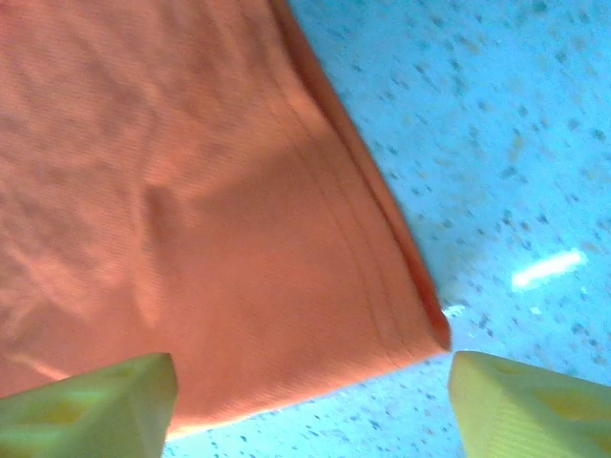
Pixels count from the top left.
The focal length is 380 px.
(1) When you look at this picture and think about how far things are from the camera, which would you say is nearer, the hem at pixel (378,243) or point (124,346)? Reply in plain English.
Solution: Checking the hem at pixel (378,243) against point (124,346), the one with less depth is the hem at pixel (378,243).
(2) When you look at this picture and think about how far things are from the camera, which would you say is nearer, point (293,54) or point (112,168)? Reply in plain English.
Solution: Checking point (293,54) against point (112,168), the one with less depth is point (293,54).
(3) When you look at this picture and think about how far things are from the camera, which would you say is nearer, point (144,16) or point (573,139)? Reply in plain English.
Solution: Checking point (144,16) against point (573,139), the one with less depth is point (573,139).
